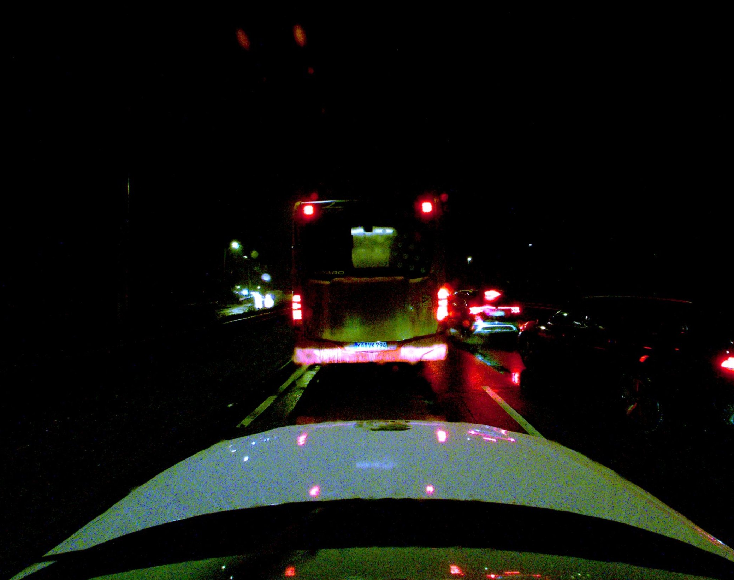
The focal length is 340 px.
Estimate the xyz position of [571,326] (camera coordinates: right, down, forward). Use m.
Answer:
(3.09, 0.54, 5.09)

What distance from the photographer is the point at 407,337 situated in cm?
548

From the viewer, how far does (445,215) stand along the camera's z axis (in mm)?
5550

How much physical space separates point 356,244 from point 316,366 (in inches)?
79.8

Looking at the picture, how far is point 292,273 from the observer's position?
18.0 ft

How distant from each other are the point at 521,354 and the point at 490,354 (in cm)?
112

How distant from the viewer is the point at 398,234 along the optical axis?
5.54 meters

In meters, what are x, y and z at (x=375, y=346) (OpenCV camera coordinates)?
(0.14, 0.90, 5.50)

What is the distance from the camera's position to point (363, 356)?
5487mm

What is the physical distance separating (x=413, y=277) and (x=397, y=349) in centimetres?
118

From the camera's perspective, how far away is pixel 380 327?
5.48 m

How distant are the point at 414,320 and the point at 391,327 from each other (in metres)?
0.38

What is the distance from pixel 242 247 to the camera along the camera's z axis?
65.6 m

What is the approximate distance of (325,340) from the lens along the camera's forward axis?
5.53 meters

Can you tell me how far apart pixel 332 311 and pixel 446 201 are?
8.31 ft

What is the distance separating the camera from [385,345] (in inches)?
216

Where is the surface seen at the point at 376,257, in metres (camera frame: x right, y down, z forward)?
(0.15, -0.52, 5.50)

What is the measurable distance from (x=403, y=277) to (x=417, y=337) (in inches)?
38.1
